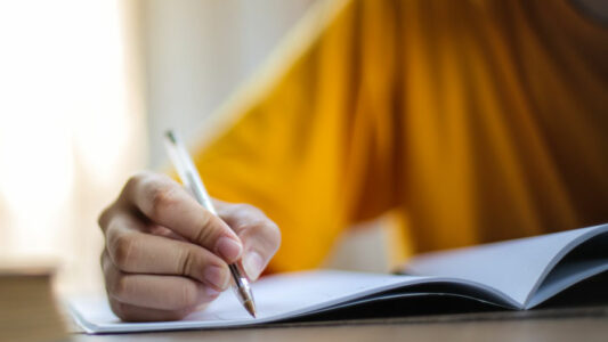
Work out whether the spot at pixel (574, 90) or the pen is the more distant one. The spot at pixel (574, 90), I'd say.
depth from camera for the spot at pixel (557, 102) That's 667 mm.
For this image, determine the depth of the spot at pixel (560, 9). I'd say 645 mm.
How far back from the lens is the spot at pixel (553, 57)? Depth: 667 mm.
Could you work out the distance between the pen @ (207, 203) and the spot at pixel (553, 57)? Somewhere around 358 mm.
